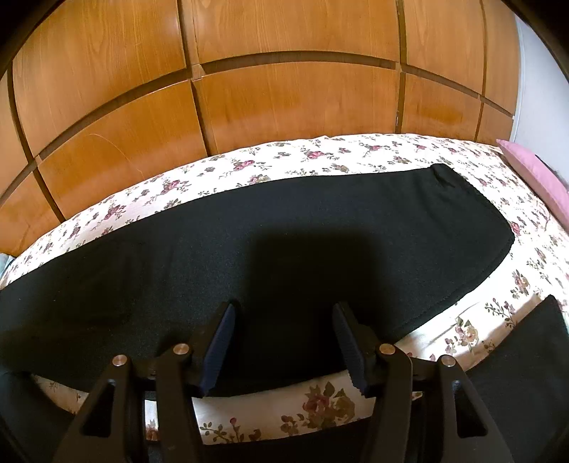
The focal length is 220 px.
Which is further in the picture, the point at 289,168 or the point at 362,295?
the point at 289,168

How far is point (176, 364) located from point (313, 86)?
0.385 metres

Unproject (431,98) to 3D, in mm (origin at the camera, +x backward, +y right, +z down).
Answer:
(-330, 337, -336)

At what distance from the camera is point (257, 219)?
169 mm

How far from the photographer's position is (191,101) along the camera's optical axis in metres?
0.257

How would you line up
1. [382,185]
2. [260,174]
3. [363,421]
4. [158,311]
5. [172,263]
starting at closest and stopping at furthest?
1. [363,421]
2. [158,311]
3. [172,263]
4. [382,185]
5. [260,174]

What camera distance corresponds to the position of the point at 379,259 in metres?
0.138

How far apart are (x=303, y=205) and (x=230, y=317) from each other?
0.360 ft

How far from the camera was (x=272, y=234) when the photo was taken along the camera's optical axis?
15.9 centimetres

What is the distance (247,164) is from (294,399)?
27.4 centimetres

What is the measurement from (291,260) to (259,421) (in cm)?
9.9

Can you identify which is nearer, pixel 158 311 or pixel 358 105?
pixel 158 311

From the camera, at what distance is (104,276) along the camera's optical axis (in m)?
0.145

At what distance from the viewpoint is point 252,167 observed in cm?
27.5

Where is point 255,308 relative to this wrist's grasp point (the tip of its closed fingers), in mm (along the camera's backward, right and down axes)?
(8, -18, 0)

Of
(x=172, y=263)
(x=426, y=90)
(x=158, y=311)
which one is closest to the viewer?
(x=158, y=311)

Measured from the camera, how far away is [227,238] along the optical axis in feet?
0.521

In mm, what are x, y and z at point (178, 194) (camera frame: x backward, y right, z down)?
(-250, -135, -64)

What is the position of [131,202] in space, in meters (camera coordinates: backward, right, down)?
(-0.263, -0.227, -0.063)

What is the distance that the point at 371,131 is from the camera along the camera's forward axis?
37.3cm

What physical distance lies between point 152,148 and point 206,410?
376 millimetres

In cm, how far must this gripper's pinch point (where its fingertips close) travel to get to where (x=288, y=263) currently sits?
2.8

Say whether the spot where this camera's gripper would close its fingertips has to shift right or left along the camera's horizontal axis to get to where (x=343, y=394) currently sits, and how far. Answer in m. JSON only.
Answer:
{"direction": "right", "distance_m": 0.028}

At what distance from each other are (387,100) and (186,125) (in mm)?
370

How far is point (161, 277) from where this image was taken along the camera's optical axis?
0.465ft

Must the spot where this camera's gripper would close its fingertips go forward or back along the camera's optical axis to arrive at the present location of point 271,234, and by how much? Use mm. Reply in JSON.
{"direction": "forward", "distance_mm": 30}

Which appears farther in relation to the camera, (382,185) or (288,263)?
(382,185)
